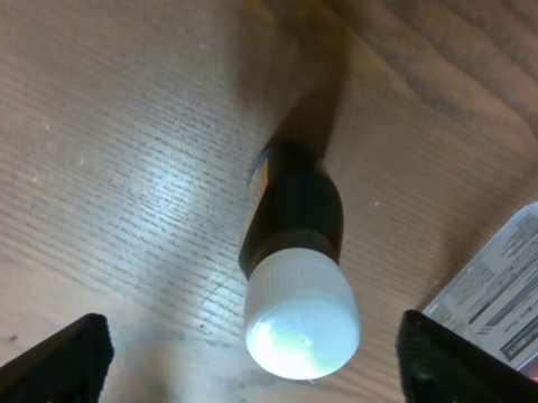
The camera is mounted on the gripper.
Q1. Sideways move to line up with the bottle, please.
A1. Right: 15 mm.

Q2. How far to the left or right of where the gripper is pointing is the container @ (519, 302)?
A2. Right: 123 mm.

Q3. How far ahead along the tool axis is the container @ (519, 302) from the TCP?
A3. Approx. 54 mm.

Q4. In the wrist camera, up or down from the end effector centerline, how far is the bottle?
A4. Up: 7 mm.

